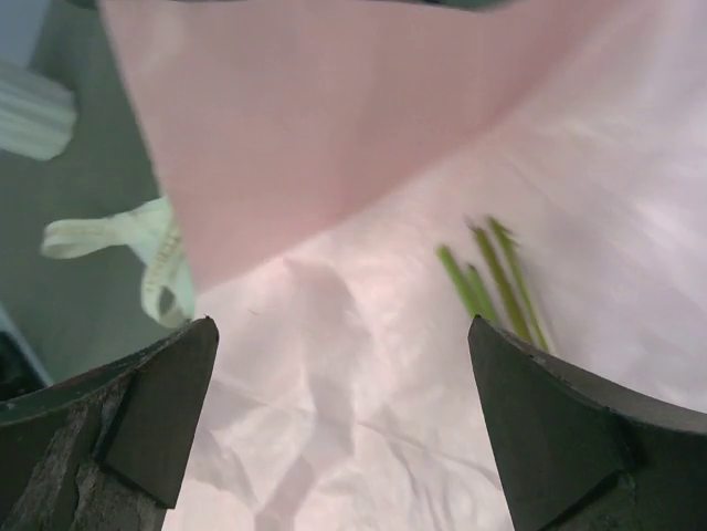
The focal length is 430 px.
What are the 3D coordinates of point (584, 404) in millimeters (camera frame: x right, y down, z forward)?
(43, 25, 79)

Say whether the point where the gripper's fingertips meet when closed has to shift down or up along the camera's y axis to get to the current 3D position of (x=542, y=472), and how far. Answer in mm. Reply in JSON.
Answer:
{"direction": "down", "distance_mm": 25}

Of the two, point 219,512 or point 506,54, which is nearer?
point 506,54

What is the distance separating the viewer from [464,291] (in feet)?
0.79

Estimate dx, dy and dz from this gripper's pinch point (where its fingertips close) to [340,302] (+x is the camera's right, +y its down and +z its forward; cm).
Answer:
(-0.4, 0.1, 12.6)

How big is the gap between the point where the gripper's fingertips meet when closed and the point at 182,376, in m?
0.05

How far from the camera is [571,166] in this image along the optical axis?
0.728 ft

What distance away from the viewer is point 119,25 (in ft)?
0.41

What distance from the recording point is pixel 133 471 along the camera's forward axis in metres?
0.09

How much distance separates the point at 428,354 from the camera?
25.2cm

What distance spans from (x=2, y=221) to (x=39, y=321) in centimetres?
14.5

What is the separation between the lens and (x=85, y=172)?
429mm

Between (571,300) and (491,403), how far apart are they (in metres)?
0.12

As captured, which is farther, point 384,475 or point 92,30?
point 92,30

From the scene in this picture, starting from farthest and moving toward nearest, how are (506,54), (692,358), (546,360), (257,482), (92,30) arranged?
(92,30), (257,482), (506,54), (692,358), (546,360)

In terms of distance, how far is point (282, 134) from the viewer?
0.19m

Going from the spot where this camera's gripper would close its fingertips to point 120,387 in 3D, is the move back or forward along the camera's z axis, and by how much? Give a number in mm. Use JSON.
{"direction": "back", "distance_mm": 63}

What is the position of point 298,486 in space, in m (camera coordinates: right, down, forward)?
(-0.034, 0.136, 0.270)

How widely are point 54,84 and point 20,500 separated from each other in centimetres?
50.5

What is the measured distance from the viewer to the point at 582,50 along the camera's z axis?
8.75 inches

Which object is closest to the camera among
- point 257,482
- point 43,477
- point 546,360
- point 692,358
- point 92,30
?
point 43,477

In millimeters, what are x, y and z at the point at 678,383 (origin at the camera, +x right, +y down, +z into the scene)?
(149, 52, 196)

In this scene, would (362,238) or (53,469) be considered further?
(362,238)

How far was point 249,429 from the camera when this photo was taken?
0.28 metres

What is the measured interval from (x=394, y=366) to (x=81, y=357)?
12.98 inches

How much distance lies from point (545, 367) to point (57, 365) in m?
0.49

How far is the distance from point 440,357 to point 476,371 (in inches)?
4.17
